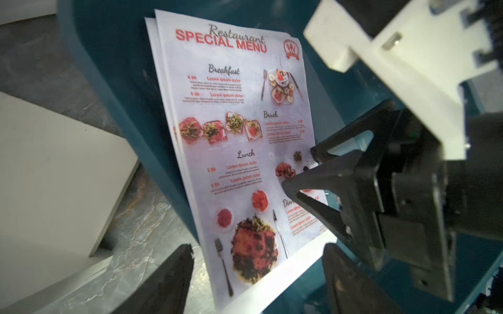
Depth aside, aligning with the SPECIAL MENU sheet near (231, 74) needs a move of 2.0 centimetres to the left and 7.6 centimetres up.
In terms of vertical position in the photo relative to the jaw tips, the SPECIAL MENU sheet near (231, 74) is further up.
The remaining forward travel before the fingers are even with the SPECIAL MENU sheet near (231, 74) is 11.1 centimetres.
